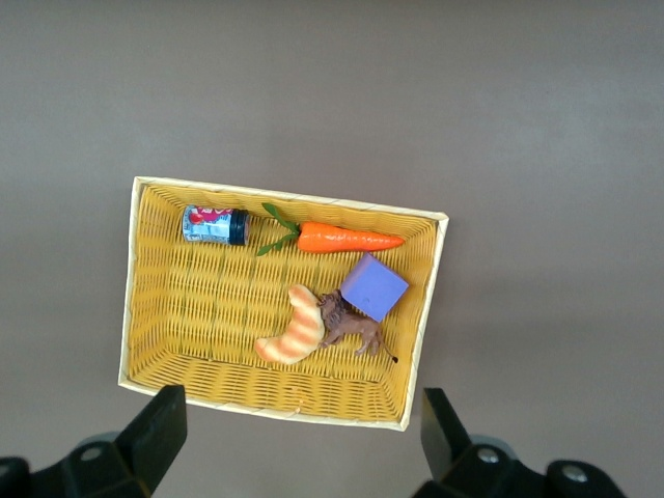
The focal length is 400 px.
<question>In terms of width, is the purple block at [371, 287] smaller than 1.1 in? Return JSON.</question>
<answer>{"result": false}</answer>
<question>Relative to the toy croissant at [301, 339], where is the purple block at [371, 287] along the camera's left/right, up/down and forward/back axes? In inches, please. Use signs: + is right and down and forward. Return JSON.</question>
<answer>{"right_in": 3.6, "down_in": -2.9, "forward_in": -1.6}</answer>
